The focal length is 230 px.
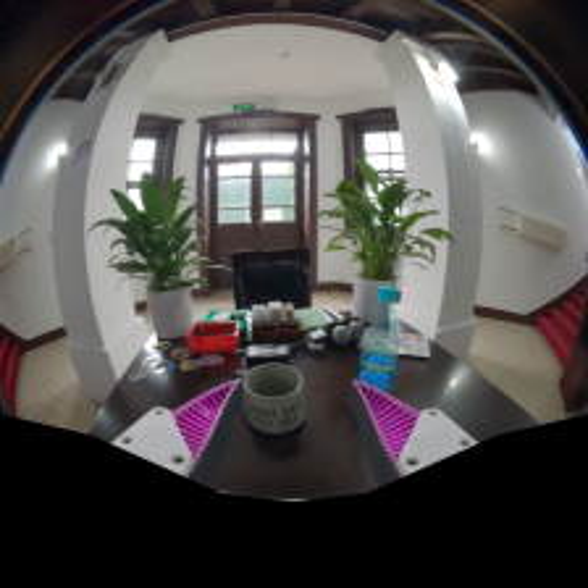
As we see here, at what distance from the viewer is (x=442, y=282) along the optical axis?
1261 mm

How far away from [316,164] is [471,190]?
10.176 ft

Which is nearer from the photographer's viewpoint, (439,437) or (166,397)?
(439,437)

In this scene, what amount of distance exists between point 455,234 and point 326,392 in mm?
1338

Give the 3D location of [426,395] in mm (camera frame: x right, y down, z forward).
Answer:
(287, 224, 404)

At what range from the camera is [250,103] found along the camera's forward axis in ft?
9.664

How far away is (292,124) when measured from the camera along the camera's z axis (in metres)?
3.418

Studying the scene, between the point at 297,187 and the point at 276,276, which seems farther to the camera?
the point at 297,187

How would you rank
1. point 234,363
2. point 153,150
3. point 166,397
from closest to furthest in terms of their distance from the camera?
point 166,397 → point 234,363 → point 153,150

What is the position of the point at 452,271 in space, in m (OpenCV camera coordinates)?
(1.030, -0.138, 1.238)

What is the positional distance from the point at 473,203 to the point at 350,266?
315.5 cm

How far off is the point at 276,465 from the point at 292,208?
4.350m

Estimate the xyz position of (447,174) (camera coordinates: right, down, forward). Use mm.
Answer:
(964, -749, 1058)

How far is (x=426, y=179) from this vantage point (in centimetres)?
123.4

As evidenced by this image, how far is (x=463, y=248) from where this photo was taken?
47.61 inches

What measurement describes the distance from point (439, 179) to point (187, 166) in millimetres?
3873

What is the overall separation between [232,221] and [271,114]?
2.198m

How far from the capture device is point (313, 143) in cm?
348.4

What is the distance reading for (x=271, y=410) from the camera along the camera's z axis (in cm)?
32.6

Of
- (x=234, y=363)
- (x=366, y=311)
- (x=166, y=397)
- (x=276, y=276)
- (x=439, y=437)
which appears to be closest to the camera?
(x=439, y=437)

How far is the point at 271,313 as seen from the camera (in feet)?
2.433

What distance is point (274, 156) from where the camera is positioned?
3737 mm

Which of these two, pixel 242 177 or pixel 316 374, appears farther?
pixel 242 177
